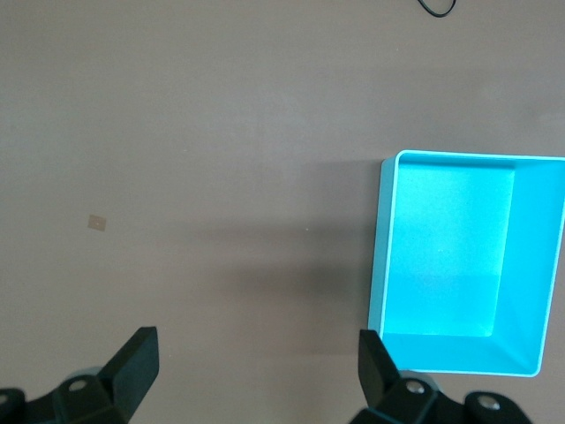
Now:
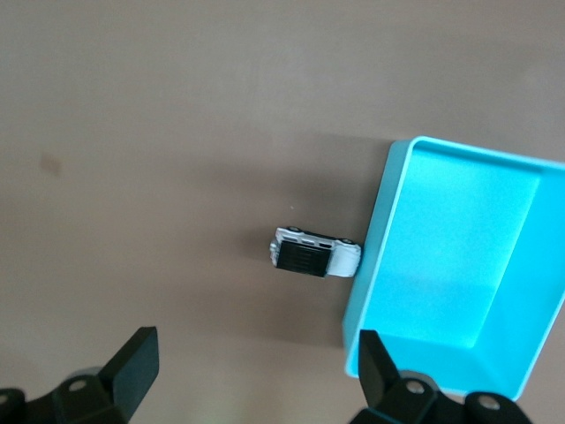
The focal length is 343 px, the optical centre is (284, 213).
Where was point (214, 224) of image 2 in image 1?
[240, 254]
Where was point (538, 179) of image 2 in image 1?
[513, 173]
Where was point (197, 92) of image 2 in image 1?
[214, 144]
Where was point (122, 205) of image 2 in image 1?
[159, 249]
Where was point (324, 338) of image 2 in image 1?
[353, 346]
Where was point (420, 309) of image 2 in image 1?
[435, 305]
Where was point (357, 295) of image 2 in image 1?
[375, 297]
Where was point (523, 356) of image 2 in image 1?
[535, 330]
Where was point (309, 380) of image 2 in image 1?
[346, 389]
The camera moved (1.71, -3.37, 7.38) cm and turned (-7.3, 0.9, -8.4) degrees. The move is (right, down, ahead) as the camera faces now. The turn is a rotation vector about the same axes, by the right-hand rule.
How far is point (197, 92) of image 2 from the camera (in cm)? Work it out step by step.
Match in image 1: (214, 144)
Lens distortion: small
With the camera's turn undone = (214, 144) rotated by (7.3, -0.9, 8.4) degrees = (220, 86)
Shift in x = 220 − 197 = 23 px
Pixels from centre = 220 − 284 = -64 px
Depth = (focal length × move right − pixels from centre × move ahead) ÷ shift = (343 × 1.71 − (-64) × 7.38) ÷ 23 = (586.53 − (-472.32)) ÷ 23 = 1058.85 ÷ 23 = 46.0 cm
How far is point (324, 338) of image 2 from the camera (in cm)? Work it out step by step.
Match in image 1: (353, 346)
Lens distortion: small
With the camera's turn undone = (353, 346) rotated by (7.3, -0.9, 8.4) degrees = (329, 305)
Shift in y = 305 − 338 = -33 px
Pixels from centre = 305 − 213 = 92 px
Depth = (focal length × move down − pixels from centre × move ahead) ÷ shift = (343 × (-3.37) − 92 × 7.38) ÷ (-33) = (-1155.91 − 678.96) ÷ (-33) = -1834.87 ÷ (-33) = 55.6 cm
